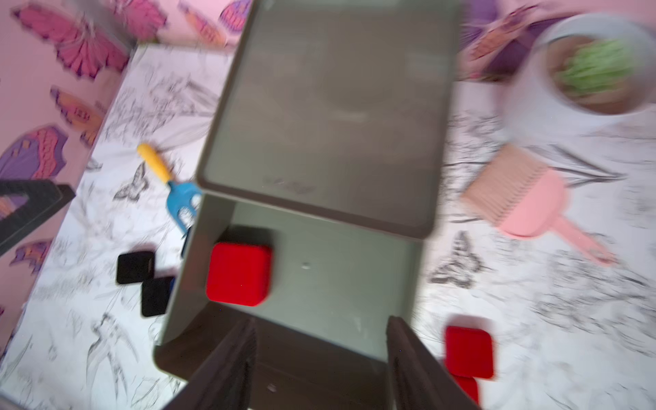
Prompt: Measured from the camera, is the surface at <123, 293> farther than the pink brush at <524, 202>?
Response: Yes.

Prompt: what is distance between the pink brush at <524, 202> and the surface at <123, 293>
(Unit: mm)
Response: 694 mm.

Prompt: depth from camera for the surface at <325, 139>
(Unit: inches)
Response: 7.7 in.

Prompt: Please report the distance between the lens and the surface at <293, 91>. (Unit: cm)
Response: 20.9 cm.

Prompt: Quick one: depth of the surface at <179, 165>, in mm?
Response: 462 mm.

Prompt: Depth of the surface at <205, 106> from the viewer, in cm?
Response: 48.2 cm.

